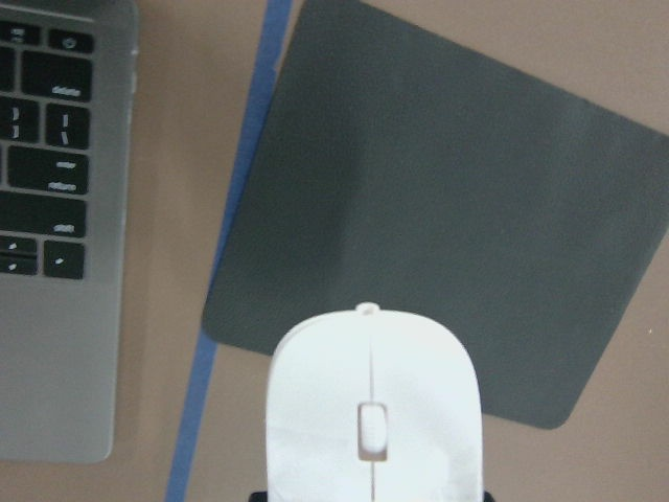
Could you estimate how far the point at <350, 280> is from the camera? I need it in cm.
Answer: The depth is 23.7 cm.
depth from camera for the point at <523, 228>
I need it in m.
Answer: The camera is 0.240 m from the point at <523, 228>.
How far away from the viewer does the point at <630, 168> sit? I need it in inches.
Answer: Its depth is about 9.4 in.
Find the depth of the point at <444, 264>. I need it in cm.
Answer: About 24.0 cm from the camera.
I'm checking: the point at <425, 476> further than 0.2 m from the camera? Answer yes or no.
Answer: no
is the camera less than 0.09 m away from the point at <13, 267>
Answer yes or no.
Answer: no
